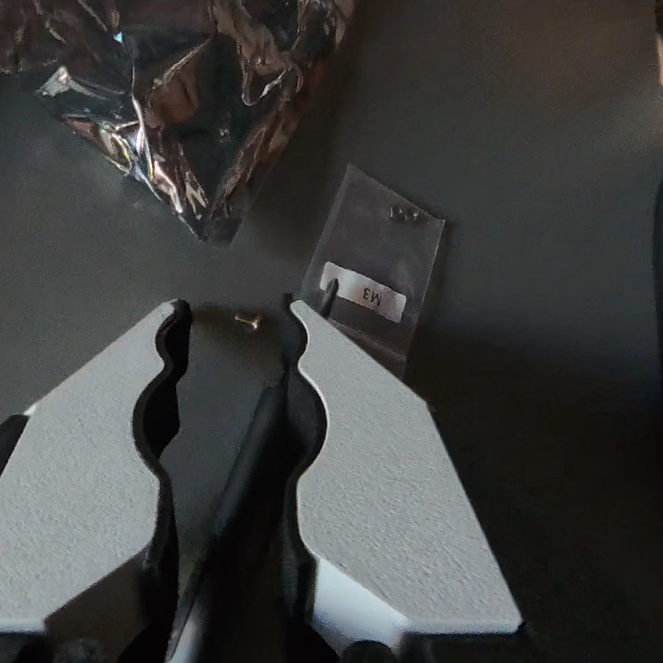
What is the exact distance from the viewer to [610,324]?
23.2 cm

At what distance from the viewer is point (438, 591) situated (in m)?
0.07

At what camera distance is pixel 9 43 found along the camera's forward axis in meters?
0.12

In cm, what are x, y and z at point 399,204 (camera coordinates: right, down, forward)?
(2.0, -4.2, 19.5)

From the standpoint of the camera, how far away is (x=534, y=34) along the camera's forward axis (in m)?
0.25

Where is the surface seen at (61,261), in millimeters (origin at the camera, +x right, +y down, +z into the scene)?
(-72, -18, 138)

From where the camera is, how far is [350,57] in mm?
200

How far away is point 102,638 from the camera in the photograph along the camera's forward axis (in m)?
0.06

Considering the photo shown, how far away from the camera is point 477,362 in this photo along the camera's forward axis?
0.20m

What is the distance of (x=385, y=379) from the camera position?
106mm

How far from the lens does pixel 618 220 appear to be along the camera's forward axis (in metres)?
0.25
